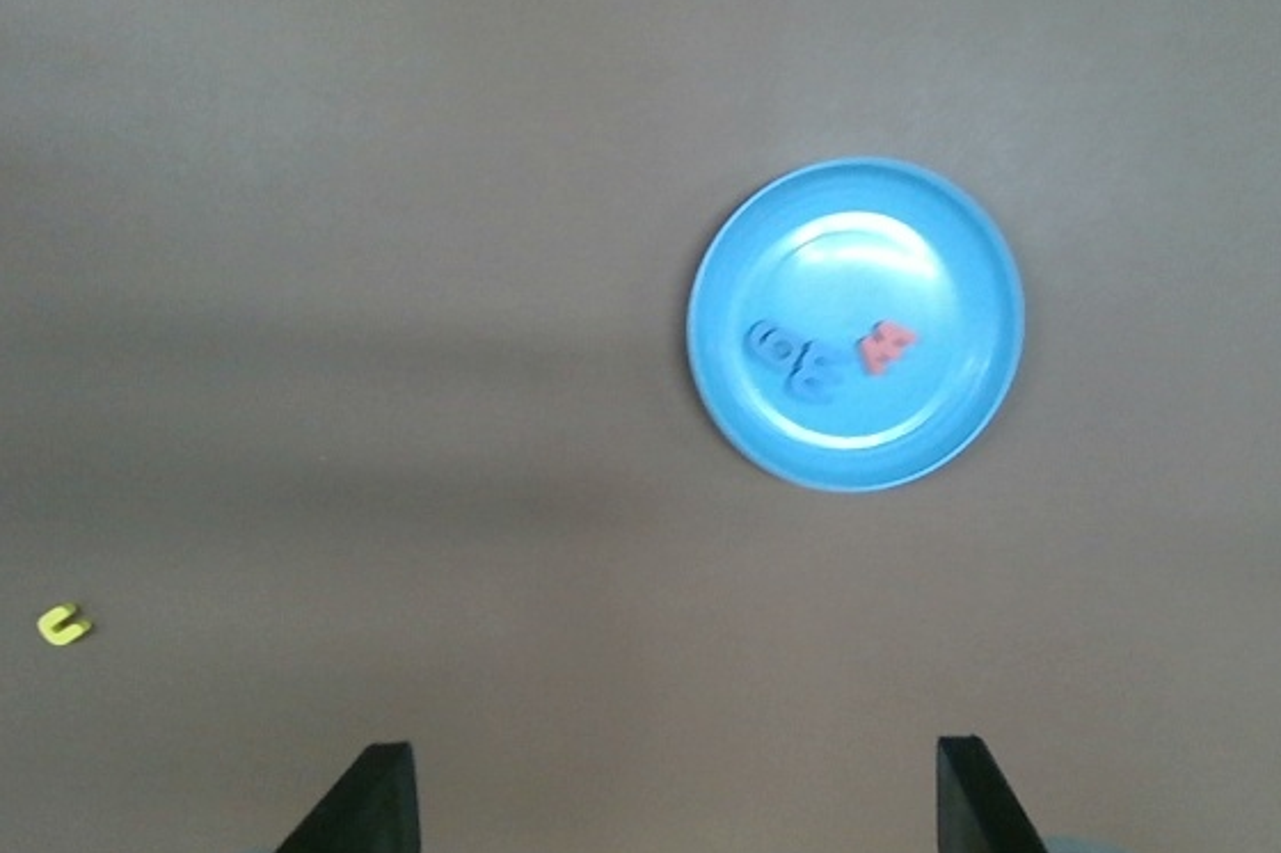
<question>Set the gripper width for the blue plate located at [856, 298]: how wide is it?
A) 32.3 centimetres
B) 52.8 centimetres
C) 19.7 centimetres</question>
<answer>C</answer>
